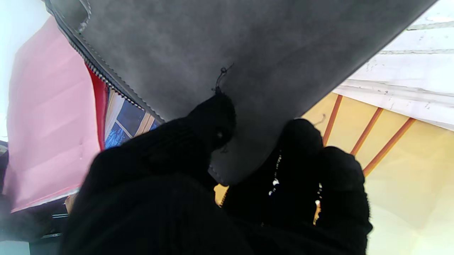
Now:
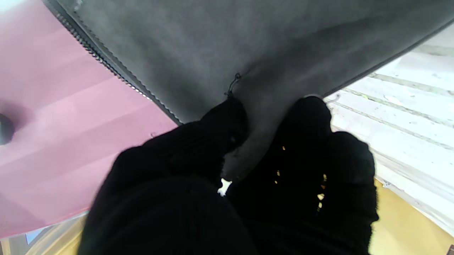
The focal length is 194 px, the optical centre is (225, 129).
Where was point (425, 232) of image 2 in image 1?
out of view
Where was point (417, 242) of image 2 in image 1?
out of view
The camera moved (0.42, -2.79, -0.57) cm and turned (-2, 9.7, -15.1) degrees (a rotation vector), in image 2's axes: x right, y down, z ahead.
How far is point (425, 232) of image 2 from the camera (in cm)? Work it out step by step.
Same point in image 1: out of view, so can't triangulate
Estimated depth ≈ 41.0 cm
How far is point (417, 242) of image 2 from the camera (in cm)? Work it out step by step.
Same point in image 1: out of view, so can't triangulate
Estimated depth ≈ 40.3 cm
